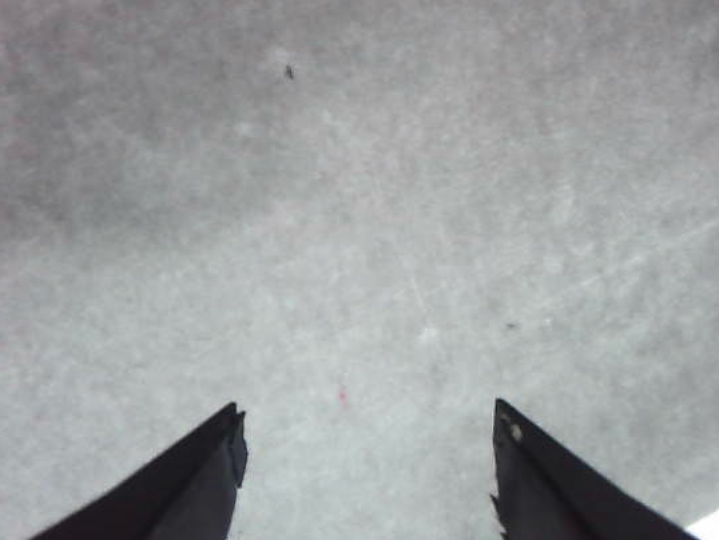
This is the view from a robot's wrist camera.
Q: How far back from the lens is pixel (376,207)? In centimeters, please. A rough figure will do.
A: Depth: 20 cm.
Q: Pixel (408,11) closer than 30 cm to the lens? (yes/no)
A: Yes.
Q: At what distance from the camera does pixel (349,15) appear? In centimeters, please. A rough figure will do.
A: 18 cm or so.
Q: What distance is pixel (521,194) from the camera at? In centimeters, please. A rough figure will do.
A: It's roughly 22 cm from the lens.
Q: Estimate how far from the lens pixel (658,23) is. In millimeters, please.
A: 209 mm, roughly.
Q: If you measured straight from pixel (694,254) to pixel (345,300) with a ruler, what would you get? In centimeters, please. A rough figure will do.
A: My estimate is 14 cm.
